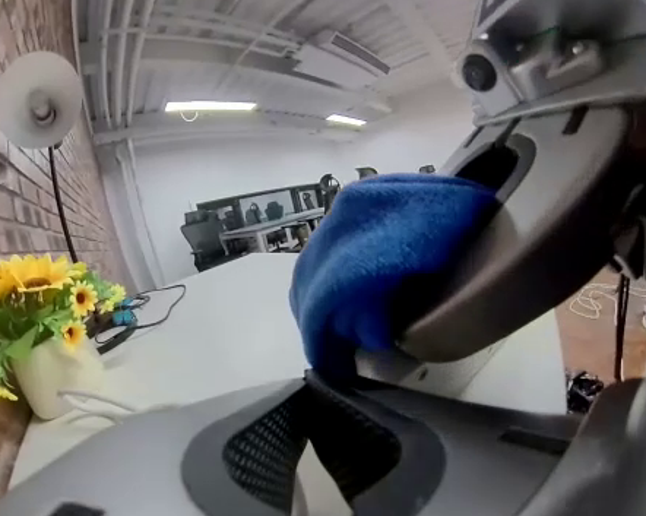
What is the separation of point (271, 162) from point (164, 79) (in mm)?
2566

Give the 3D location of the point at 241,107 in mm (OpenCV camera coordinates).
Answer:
(-1076, -2088, 2588)

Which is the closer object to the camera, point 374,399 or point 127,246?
point 374,399

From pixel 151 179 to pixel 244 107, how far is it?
5.977 feet

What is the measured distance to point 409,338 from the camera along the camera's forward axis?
0.082 meters

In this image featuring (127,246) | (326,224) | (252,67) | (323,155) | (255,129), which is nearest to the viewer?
(326,224)

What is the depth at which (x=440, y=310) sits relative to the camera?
0.237 ft

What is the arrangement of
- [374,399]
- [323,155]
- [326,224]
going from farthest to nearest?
[323,155], [326,224], [374,399]

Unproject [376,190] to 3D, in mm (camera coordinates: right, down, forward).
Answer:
(22, -27, 88)

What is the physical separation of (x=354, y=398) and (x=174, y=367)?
0.228 meters

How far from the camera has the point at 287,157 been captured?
4.556 m

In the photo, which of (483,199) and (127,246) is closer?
(483,199)

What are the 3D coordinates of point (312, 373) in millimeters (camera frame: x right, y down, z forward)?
(-4, 49, 88)

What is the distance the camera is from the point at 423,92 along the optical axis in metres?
4.007

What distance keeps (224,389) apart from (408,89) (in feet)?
19.054

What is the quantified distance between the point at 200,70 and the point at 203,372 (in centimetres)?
338.4

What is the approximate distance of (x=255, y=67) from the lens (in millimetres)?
2193

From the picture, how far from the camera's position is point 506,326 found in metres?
0.066

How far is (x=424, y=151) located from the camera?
14.139 feet

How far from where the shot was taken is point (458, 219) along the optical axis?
2.98 inches

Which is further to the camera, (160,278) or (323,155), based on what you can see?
(323,155)

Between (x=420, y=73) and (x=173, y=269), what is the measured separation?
5.685 metres

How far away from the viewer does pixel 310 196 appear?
15.809 feet
